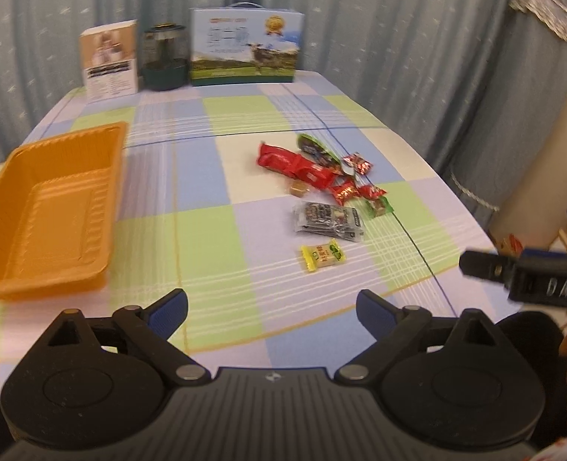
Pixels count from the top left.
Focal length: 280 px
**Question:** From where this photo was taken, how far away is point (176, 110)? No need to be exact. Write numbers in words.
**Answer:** Five hundred three millimetres

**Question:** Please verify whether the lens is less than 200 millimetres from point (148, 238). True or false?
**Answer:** False

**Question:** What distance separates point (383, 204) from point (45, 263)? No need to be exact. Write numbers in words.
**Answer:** Four hundred forty-six millimetres

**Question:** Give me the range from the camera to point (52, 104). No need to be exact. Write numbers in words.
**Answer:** Six hundred twenty-four millimetres

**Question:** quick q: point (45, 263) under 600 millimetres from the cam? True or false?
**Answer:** True

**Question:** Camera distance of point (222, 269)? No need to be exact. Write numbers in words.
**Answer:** Two hundred eighty-four millimetres

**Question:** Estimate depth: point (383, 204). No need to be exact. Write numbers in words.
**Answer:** Three hundred sixty-nine millimetres

